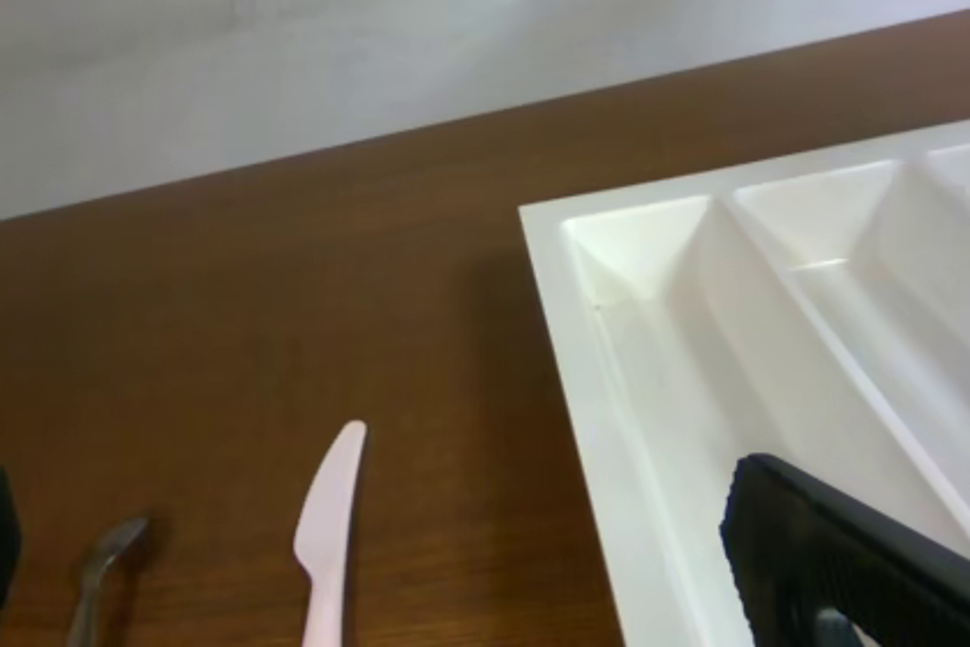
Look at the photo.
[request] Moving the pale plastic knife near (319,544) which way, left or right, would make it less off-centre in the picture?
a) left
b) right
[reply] b) right
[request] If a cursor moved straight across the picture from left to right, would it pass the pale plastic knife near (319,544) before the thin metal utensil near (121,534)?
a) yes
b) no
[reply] b) no
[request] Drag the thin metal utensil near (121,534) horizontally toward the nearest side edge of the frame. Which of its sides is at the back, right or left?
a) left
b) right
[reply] b) right
